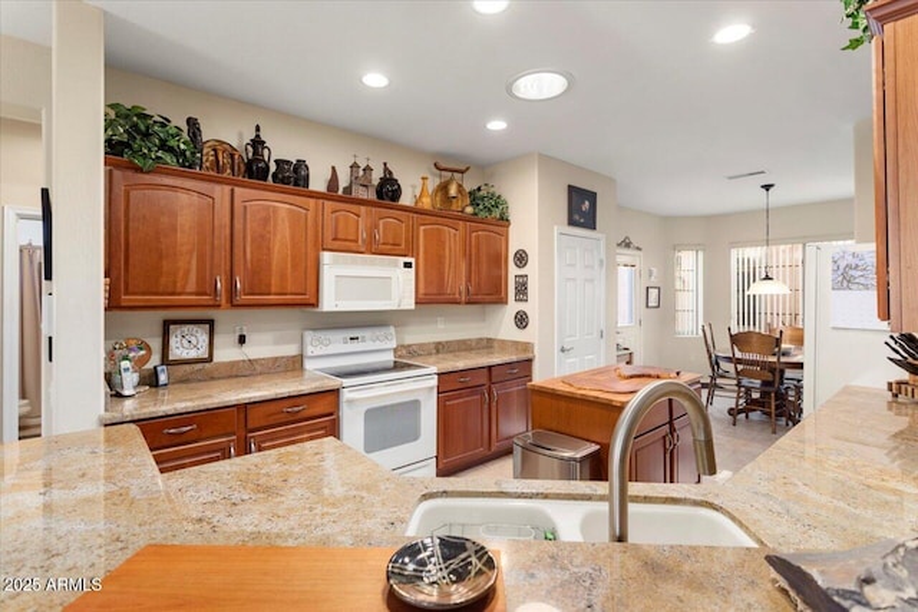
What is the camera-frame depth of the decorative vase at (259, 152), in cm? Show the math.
Opposite edges: (257, 123), (257, 180)
True size across the view ≈ 37.0 cm
Size in pixels = 180 - 123 = 57 px
Focal length ≈ 430 px
Depth = focal length · true size / size in pixels = 430 · 37.0 / 57 = 279.1 cm
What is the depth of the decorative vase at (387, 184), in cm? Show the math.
Opposite edges: (385, 161), (385, 201)
True size across the view ≈ 31.4 cm
Size in pixels = 201 - 161 = 40 px
Depth = focal length · true size / size in pixels = 430 · 31.4 / 40 = 337.6 cm
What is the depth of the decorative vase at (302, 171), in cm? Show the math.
Opposite edges: (300, 159), (302, 188)
True size across the view ≈ 19.9 cm
Size in pixels = √((302 - 300)² + (188 - 159)²) = 29 px
Depth = focal length · true size / size in pixels = 430 · 19.9 / 29 = 295.1 cm
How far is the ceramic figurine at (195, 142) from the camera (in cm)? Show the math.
Opposite edges: (187, 116), (201, 168)
True size across the view ≈ 31.5 cm
Size in pixels = √((201 - 187)² + (168 - 116)²) = 54 px
Depth = focal length · true size / size in pixels = 430 · 31.5 / 54 = 250.8 cm
